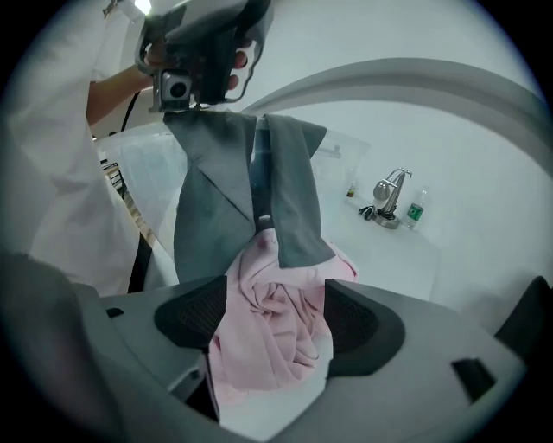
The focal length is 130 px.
Question: how far is pixel <303, 225> from pixel <360, 233> in real life
Roughly is fine. Don't use digits.
Answer: thirty-six centimetres

Question: Length of the straight line joining pixel <321, 129> and pixel <314, 108>? Roughly is fine. Don't use digits.
Answer: ninety-six centimetres

Question: Depth estimate for pixel <254, 98>, please. Roughly is fine. Don't use digits.
Answer: one hundred forty centimetres

